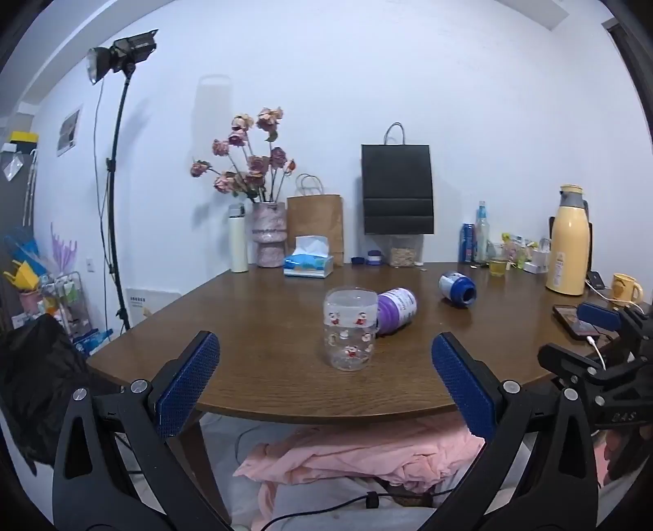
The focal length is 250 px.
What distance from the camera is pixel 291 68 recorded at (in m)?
0.866

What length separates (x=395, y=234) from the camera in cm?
85.4

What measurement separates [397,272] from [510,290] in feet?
1.258

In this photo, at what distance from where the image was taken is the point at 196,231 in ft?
3.340

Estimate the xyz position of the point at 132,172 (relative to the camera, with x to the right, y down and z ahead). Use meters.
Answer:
(-1.010, -0.459, 0.975)

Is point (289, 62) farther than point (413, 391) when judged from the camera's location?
Yes

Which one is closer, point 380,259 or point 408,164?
point 408,164

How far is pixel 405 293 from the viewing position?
40.6 centimetres

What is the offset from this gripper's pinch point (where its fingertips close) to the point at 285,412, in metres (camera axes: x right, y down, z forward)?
(-0.039, 0.119, 0.088)

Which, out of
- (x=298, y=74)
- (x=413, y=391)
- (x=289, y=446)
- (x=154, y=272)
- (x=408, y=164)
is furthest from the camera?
(x=154, y=272)

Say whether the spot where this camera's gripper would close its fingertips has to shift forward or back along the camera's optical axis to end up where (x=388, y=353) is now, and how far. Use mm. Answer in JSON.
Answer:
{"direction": "forward", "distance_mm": 198}

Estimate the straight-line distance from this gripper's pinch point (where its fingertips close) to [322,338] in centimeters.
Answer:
27.1

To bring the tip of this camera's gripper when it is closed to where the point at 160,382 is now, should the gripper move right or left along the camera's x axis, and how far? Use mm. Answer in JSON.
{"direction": "left", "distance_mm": 56}

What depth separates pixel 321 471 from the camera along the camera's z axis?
0.254 meters

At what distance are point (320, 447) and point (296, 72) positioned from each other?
1231 mm

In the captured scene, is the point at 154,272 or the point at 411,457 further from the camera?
the point at 154,272

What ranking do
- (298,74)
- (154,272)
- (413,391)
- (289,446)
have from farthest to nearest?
(154,272), (298,74), (289,446), (413,391)

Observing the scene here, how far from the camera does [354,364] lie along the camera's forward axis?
11.35 inches

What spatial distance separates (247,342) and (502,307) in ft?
1.721

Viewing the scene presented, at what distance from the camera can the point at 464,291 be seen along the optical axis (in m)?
0.455

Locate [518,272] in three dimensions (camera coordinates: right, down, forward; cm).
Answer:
(75.1, 4.8, 76.3)

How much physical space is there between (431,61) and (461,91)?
0.664ft

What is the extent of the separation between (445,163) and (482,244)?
1.221 ft

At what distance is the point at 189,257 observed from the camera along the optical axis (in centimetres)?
104.2

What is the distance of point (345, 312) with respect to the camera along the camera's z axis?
0.899ft

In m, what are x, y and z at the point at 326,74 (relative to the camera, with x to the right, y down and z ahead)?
(0.006, -0.796, 0.865)

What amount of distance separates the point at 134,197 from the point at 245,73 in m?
0.821
